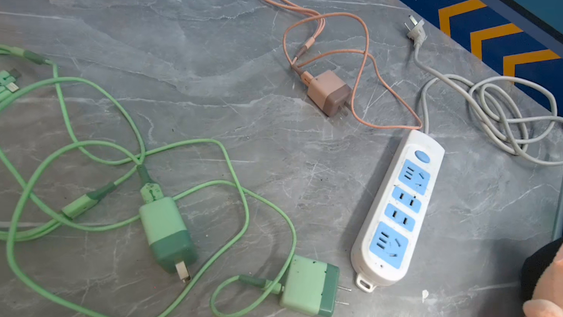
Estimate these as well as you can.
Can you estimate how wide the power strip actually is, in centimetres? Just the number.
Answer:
5.5
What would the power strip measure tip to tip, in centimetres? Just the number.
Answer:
19.7
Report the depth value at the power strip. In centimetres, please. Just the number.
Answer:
24.8
